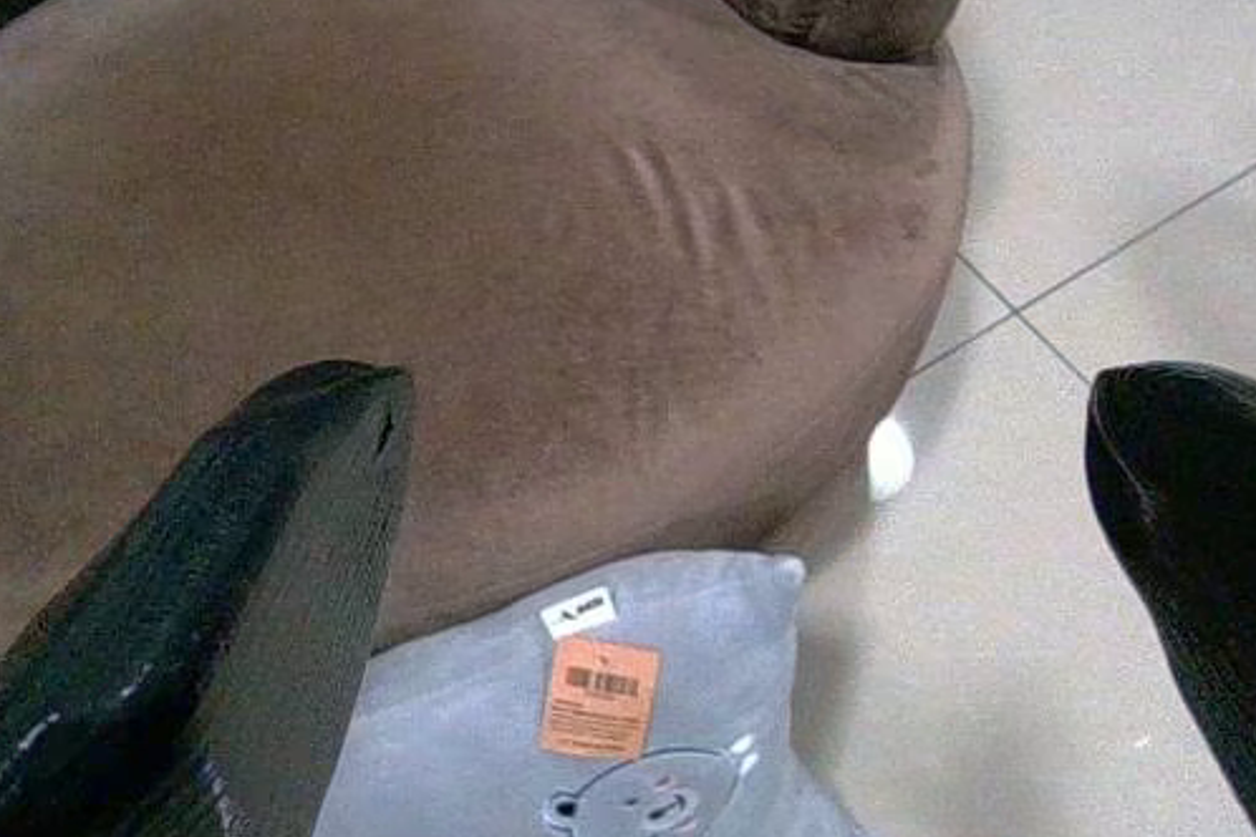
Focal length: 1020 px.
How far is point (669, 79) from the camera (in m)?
0.609
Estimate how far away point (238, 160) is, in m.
0.567
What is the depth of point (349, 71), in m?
0.610
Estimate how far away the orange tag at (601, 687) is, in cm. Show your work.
Physical size: about 4.7 cm
Edges: (590, 754), (610, 642)
Apparent size = sqrt((610 - 590)^2 + (754 - 642)^2) = 114 px
Depth = focal length * physical size / apparent size = 1020 * 4.7 / 114 = 42.1 cm
